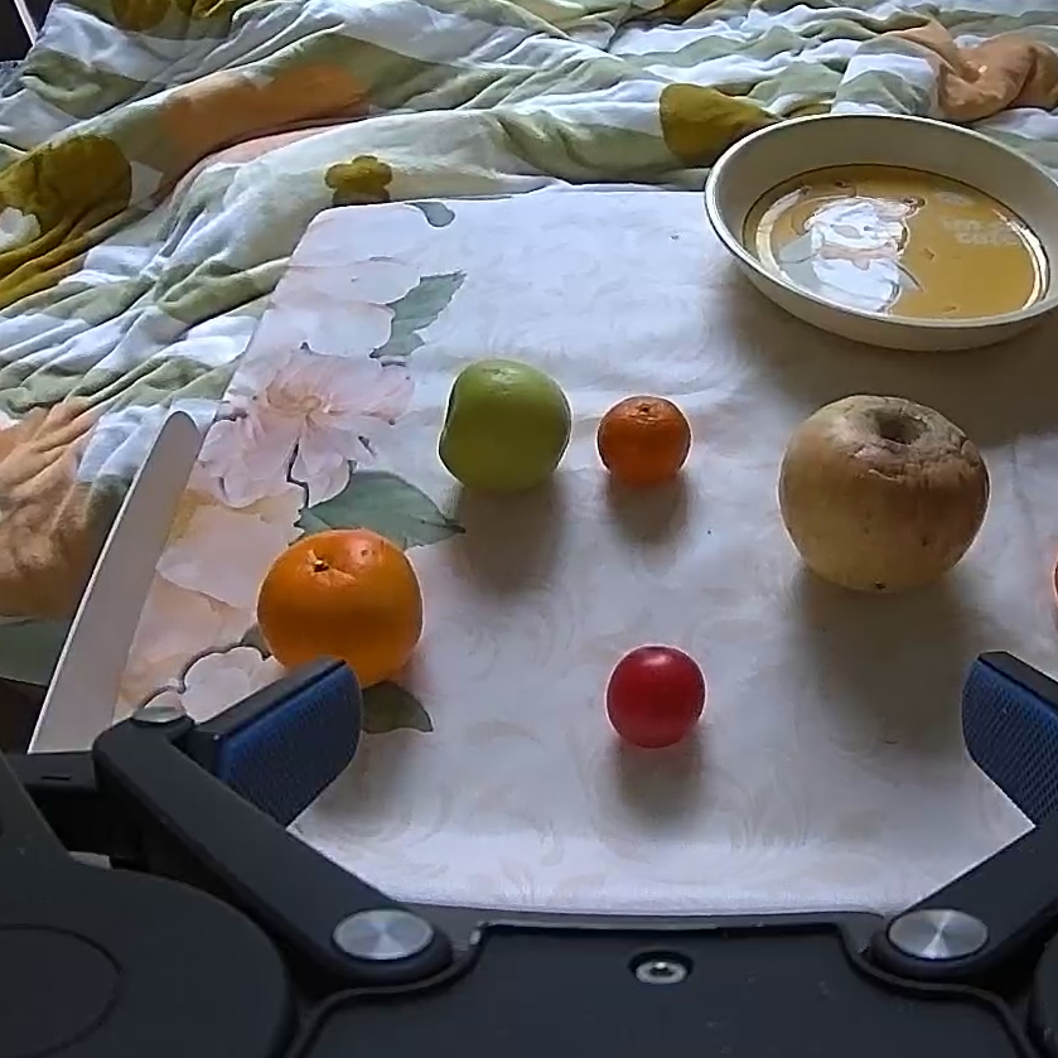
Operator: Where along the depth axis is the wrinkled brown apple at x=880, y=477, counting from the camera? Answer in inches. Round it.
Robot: About 11 in.
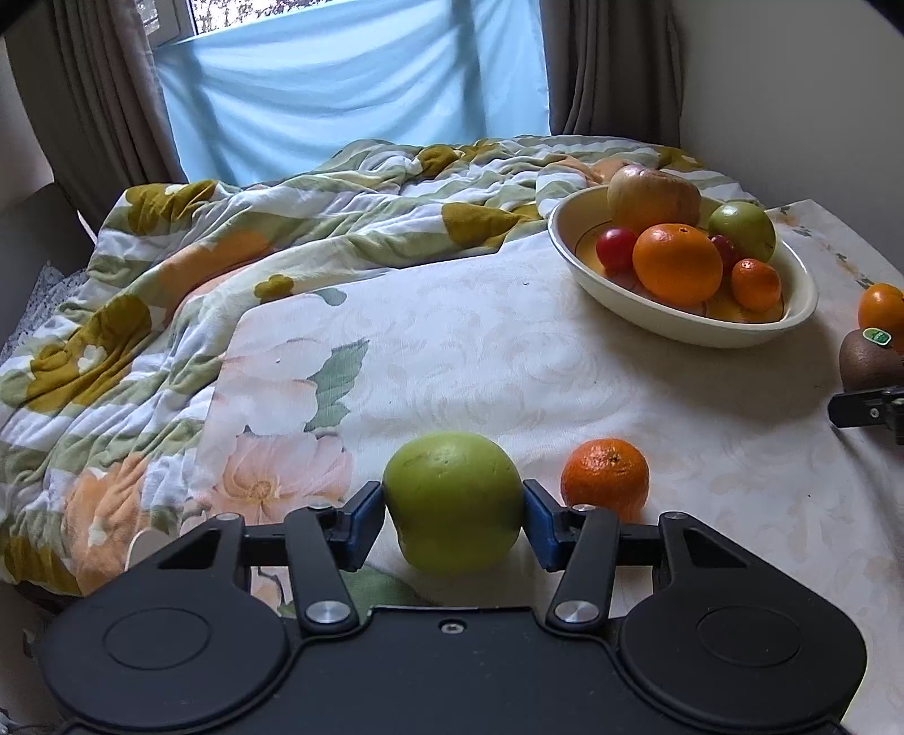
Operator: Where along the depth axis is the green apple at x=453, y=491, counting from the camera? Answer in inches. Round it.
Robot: About 5 in.
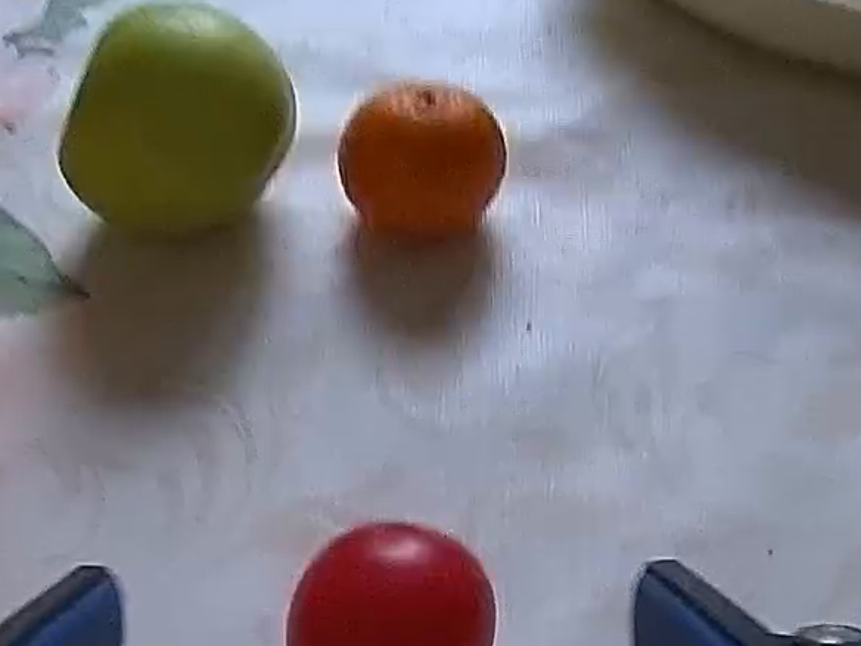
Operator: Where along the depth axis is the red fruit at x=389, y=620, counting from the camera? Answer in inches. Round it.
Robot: About 6 in.
